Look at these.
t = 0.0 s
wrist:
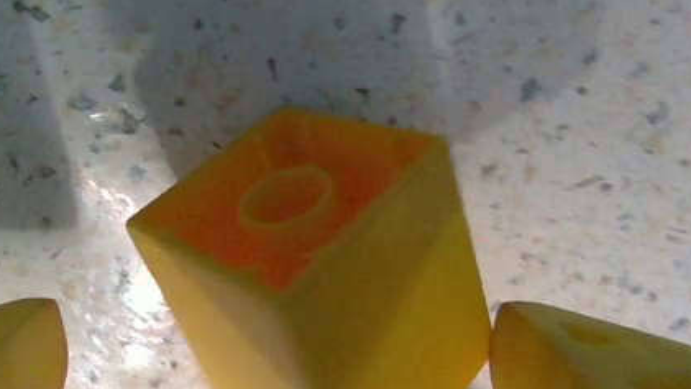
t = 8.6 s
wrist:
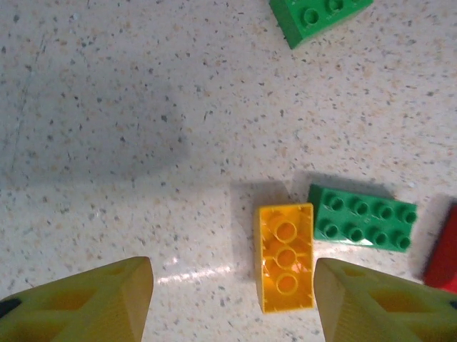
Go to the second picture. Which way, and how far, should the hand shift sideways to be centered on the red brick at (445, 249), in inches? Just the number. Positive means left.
-5.7
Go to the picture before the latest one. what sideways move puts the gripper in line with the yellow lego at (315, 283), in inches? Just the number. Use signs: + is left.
-0.2
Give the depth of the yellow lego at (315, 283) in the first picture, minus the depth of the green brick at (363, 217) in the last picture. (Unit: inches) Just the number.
-3.8
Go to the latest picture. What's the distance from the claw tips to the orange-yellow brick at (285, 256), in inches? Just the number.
3.1
